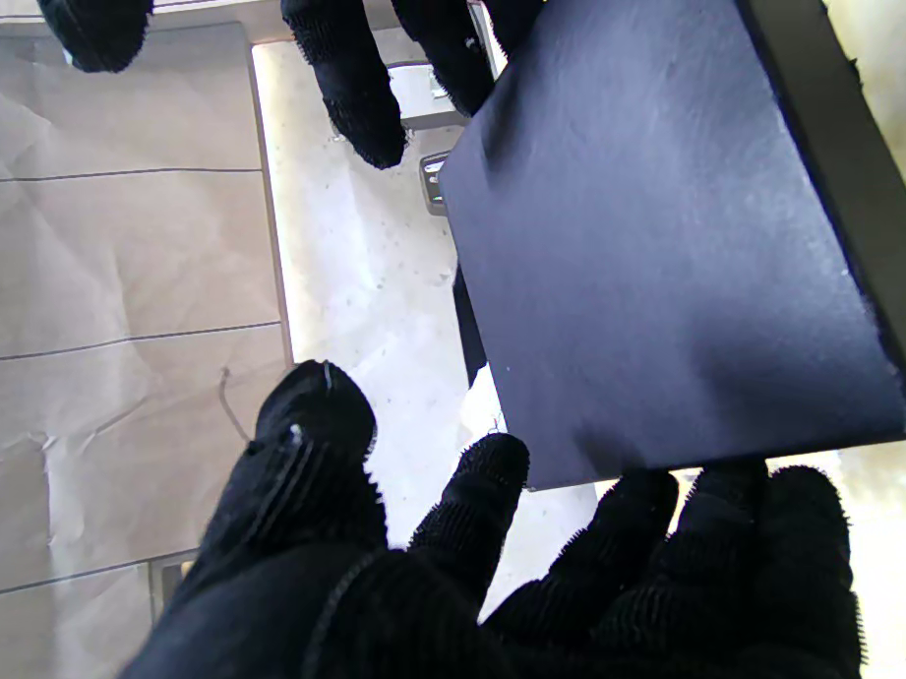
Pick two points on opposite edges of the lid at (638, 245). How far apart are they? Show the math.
True size ≈ 14.3 cm
Opposite edges: (469, 290), (901, 177)
Size in the image = sqrt((901 - 469)^2 + (290 - 177)^2) = 447 px
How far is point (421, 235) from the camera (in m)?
0.72
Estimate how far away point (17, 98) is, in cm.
66.3
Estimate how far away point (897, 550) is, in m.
0.23
